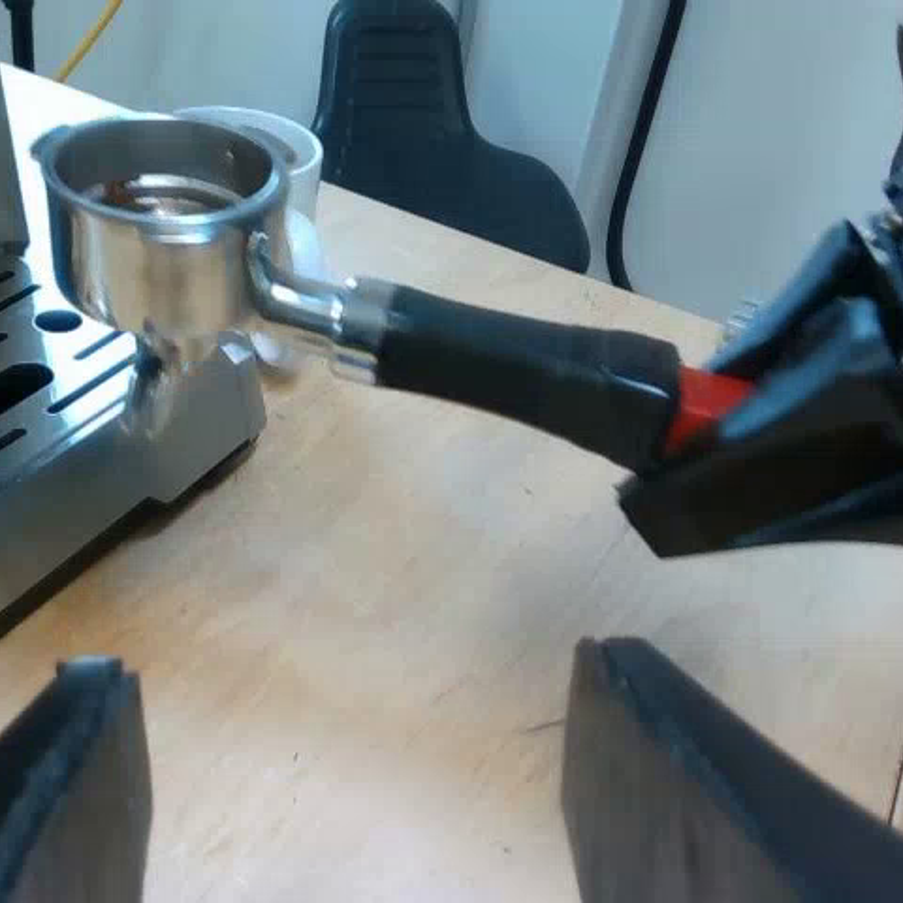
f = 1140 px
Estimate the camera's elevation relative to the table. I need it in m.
0.304m
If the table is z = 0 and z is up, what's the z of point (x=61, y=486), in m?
0.050m
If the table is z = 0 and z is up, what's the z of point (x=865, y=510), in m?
0.158m
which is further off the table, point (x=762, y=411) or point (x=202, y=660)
Point (x=762, y=411)
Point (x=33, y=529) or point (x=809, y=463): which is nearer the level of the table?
Point (x=33, y=529)
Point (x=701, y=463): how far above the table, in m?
0.154m
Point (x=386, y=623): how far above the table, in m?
0.000m
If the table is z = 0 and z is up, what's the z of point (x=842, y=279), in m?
0.187m
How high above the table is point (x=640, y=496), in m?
0.138m
